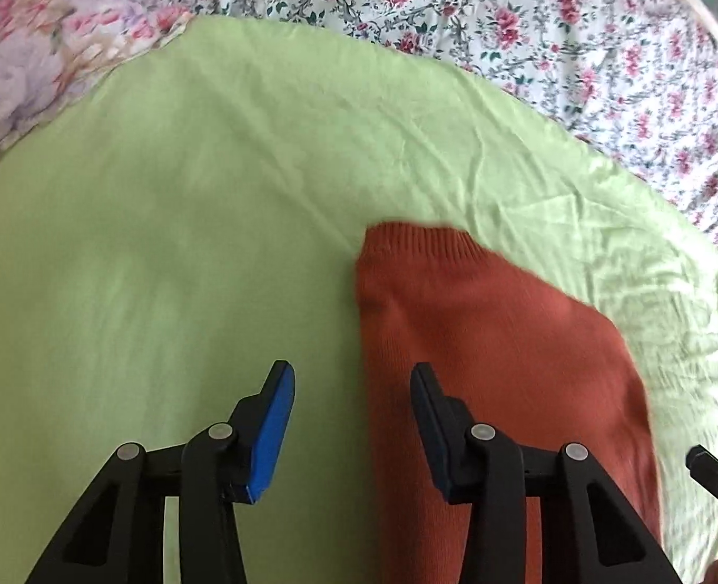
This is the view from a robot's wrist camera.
> I need to know which of pixel <271, 236> and pixel <316, 394> is farther from the camera.
Pixel <271, 236>.
> Distance to pixel <491, 161> exceeds distance to pixel <220, 168> by how much?
~8.0 cm.
> Which of pixel <370, 61> and pixel <605, 410> is the camera farther from?
Pixel <370, 61>.
> Tell me the distance between the camera and pixel <139, 187>.
~19.4 cm.
> How far would I have to move to get from pixel <316, 394> to pixel <491, 161> in a straight line?
~28.2 cm.
